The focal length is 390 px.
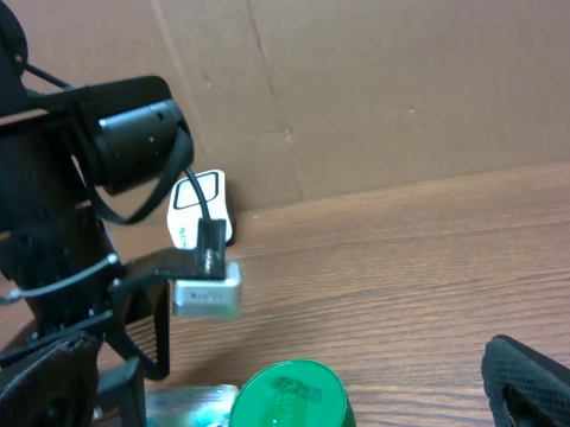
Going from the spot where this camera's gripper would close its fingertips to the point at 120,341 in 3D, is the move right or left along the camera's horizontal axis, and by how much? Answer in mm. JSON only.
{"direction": "left", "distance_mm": 102}

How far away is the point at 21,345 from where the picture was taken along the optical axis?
0.701ft

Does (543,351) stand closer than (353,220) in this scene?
Yes

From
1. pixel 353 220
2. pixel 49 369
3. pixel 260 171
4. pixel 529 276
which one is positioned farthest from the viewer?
pixel 260 171

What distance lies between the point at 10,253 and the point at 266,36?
0.45 metres

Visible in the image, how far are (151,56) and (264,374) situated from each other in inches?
21.41

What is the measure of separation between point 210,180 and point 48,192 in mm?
404

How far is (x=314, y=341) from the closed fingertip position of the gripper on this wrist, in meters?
0.28

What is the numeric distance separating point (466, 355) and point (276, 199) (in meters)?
0.43

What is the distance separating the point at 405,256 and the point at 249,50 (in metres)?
0.37

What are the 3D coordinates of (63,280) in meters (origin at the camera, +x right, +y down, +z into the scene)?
(-0.126, 0.038, 0.223)

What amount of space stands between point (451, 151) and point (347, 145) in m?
0.16

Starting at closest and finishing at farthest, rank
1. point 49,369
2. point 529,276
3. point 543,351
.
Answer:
point 49,369, point 543,351, point 529,276

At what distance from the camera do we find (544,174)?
1.677 ft

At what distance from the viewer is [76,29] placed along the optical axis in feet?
2.01

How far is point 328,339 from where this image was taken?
1.159 feet

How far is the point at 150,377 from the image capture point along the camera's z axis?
314 mm

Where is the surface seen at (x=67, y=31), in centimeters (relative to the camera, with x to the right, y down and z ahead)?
(-34.6, -29.0, 62.0)

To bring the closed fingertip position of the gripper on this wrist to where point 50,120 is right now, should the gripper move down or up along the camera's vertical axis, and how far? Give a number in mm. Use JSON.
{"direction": "up", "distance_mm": 88}

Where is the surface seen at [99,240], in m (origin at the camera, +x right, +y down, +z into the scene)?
(-0.114, 0.016, 0.241)

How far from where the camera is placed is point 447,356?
11.78 inches

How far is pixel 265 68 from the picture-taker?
0.57 meters

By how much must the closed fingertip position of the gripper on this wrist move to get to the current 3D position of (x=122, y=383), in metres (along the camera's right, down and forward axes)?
(-0.084, 0.050, 0.099)

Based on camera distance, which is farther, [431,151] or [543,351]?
[431,151]

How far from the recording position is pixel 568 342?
0.914 feet

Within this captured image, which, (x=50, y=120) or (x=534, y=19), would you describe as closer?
(x=50, y=120)

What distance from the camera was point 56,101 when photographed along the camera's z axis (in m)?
0.21
